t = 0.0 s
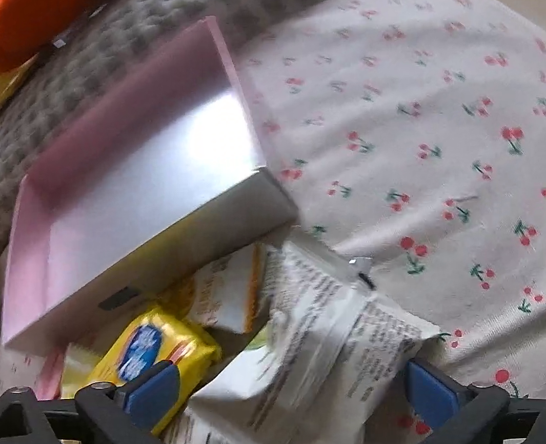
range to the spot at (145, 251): 197 mm
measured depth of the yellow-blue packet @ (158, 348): 178 mm
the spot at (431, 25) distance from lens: 233 mm
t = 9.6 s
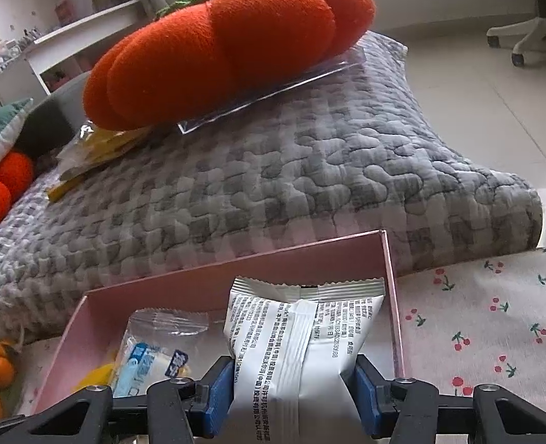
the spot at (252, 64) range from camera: 336 mm
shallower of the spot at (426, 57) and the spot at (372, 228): the spot at (372, 228)
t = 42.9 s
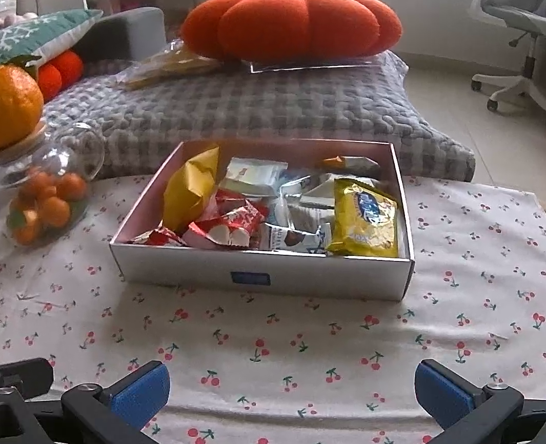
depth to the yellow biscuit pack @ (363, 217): 301 mm
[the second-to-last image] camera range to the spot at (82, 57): 1618 mm
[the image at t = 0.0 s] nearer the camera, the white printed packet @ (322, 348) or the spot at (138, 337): the white printed packet @ (322, 348)
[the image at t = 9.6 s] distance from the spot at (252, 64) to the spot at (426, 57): 1469 mm
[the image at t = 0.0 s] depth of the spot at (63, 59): 373 mm
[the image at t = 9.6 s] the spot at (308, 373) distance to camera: 115 mm
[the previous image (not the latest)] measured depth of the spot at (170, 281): 268 mm
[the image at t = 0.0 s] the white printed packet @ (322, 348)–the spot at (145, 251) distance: 111 mm
